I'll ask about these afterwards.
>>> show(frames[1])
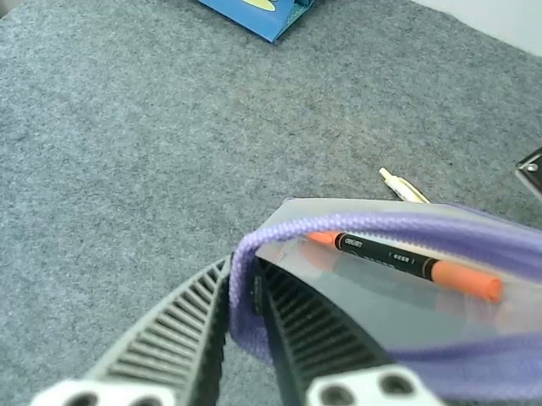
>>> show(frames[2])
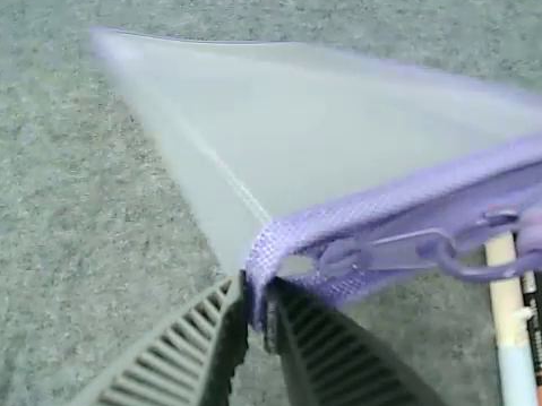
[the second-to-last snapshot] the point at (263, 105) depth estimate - 35.0 cm
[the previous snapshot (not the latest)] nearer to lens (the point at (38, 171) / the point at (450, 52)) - the point at (38, 171)
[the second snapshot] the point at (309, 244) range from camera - 11.8 cm
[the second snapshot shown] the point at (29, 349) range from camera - 21.6 cm
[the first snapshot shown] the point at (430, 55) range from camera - 38.8 cm
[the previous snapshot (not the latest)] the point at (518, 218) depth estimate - 31.7 cm
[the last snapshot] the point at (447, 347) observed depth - 21.4 cm
